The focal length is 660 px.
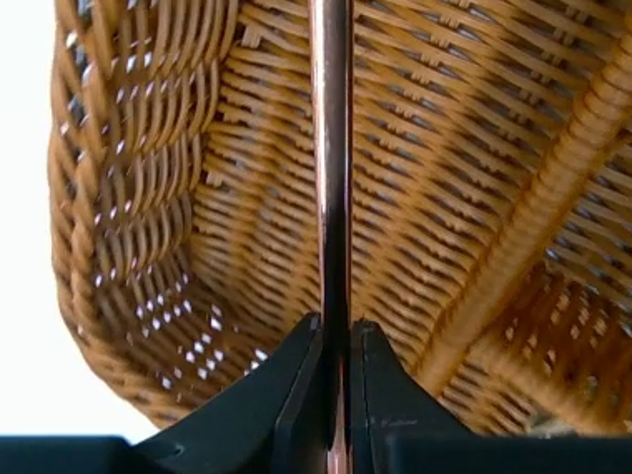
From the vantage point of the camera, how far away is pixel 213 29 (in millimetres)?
200

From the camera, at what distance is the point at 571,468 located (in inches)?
1.26

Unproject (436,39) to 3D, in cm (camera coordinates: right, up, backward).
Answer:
(3.3, 5.4, -17.8)

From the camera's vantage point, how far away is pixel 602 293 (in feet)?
0.59

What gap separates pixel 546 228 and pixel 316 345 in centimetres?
5.1

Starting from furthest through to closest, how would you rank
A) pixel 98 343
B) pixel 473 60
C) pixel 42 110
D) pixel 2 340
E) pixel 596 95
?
pixel 2 340
pixel 42 110
pixel 98 343
pixel 473 60
pixel 596 95

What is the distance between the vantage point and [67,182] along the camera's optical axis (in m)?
0.20

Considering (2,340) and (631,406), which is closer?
(631,406)

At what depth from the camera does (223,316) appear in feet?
0.84

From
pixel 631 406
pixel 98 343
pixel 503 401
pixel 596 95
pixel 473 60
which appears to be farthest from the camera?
pixel 98 343

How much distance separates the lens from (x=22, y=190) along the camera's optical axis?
322 millimetres

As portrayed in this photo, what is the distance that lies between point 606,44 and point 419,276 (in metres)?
0.09

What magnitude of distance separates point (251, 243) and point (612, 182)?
0.419ft

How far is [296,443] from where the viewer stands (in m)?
0.09

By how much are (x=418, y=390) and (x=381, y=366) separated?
12mm

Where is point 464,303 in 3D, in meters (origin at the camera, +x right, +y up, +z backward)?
(0.034, -0.015, -0.145)

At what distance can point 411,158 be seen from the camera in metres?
0.20

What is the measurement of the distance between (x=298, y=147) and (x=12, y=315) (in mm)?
244

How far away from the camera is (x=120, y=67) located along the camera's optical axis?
0.18 metres

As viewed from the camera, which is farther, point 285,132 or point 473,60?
point 285,132

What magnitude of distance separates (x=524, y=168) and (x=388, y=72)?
0.156 feet

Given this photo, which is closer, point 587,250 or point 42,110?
point 587,250

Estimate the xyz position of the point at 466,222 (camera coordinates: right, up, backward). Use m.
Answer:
(0.045, 0.004, -0.195)
